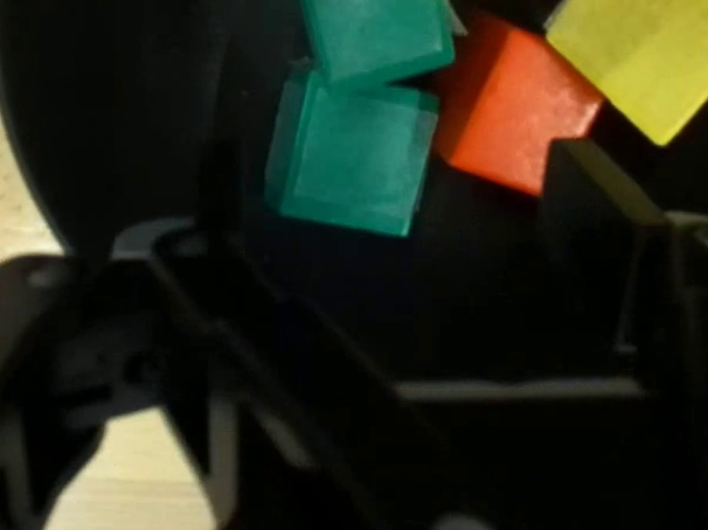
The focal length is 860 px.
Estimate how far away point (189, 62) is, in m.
0.202
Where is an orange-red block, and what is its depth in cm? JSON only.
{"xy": [521, 104], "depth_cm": 19.1}
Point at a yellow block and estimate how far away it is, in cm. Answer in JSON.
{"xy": [671, 7], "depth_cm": 17.1}
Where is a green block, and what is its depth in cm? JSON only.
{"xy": [349, 151], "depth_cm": 19.1}
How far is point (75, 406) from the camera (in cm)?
11.5
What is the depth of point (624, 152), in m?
0.203
